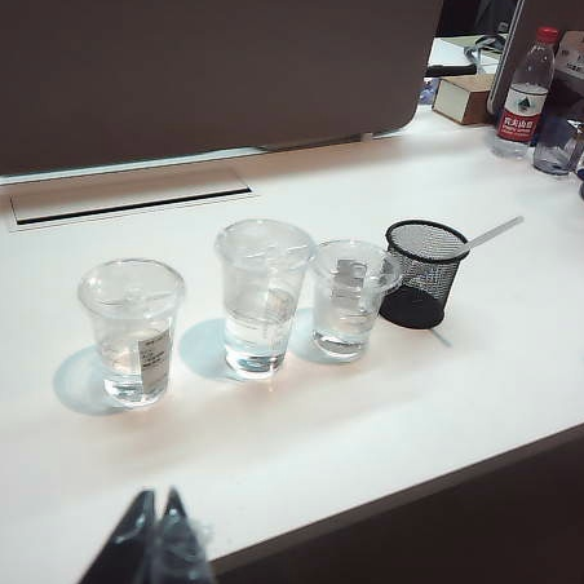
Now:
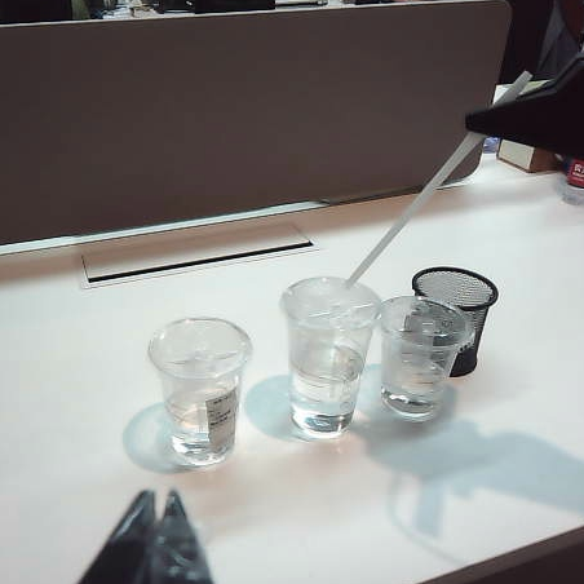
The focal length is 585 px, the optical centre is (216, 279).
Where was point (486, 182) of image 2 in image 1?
[421, 133]
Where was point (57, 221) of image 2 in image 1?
out of view
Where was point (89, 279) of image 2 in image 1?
[18, 222]
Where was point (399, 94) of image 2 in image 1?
[340, 39]
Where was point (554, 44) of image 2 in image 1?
[492, 0]
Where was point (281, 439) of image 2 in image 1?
[214, 380]
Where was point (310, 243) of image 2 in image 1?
[249, 189]
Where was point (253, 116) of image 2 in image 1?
[192, 55]
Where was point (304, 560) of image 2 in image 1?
[233, 493]
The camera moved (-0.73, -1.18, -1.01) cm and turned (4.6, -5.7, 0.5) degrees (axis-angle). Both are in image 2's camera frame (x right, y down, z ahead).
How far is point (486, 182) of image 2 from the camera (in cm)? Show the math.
Match in image 1: (421, 133)
Lens distortion: small
Without the rotation = (421, 133) rotated by (-4.6, 5.7, -0.5) degrees = (484, 175)
Parallax in y = 175 - 182 = -7 px, too small to triangulate
Estimated depth ≈ 121.6 cm
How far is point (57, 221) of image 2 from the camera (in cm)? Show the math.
Match in image 1: out of view, so can't triangulate
Estimated depth ≈ 96.5 cm
